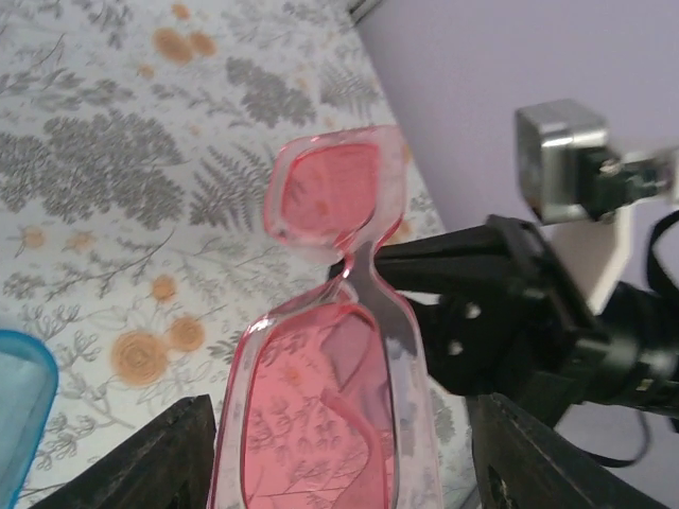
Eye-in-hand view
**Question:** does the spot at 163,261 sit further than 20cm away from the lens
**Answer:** yes

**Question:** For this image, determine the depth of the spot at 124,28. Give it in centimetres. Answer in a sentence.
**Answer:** The spot at 124,28 lies at roughly 41.4cm from the camera.

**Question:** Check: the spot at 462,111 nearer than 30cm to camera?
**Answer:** no

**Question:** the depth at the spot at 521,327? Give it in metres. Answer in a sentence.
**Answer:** The depth of the spot at 521,327 is 0.191m.

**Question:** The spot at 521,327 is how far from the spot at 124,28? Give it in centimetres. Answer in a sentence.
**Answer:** Going straight from the spot at 124,28 to the spot at 521,327 covers 42.4cm.

